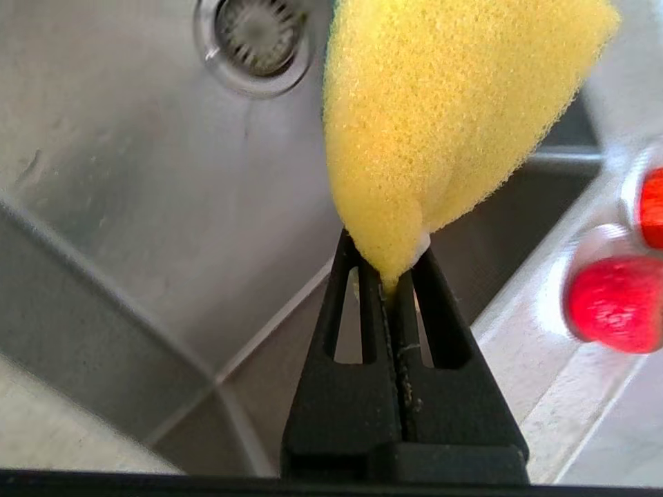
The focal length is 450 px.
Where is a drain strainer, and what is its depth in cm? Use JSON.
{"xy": [252, 36], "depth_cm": 44.0}
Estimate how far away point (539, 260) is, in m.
0.353
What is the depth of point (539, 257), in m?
0.356
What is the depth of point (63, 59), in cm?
36.2
